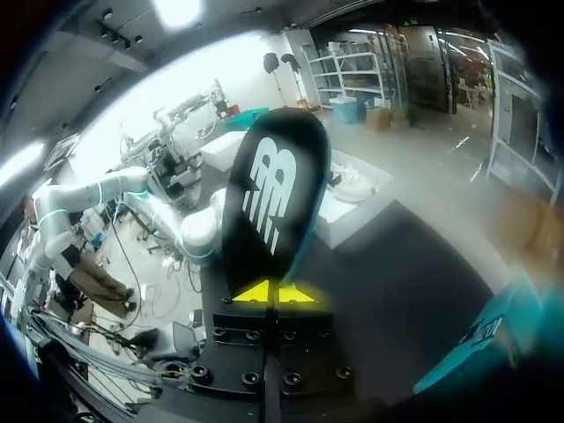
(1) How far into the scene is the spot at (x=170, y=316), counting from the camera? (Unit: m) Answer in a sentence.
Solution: From where the picture was taken, the spot at (x=170, y=316) is about 1.289m away.
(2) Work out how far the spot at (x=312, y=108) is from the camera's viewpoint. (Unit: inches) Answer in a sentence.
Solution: The depth of the spot at (x=312, y=108) is 177.8in.
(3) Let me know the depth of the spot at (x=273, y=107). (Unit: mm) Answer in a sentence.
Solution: The distance from the camera to the spot at (x=273, y=107) is 4152mm.
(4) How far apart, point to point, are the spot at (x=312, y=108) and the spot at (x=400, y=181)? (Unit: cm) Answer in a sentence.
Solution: The 3D distance between the spot at (x=312, y=108) and the spot at (x=400, y=181) comes to 385.6cm.
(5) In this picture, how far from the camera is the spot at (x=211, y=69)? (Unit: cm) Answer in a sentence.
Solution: From where the picture was taken, the spot at (x=211, y=69) is about 298.7cm away.
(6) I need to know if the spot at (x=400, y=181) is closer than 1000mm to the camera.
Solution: nope
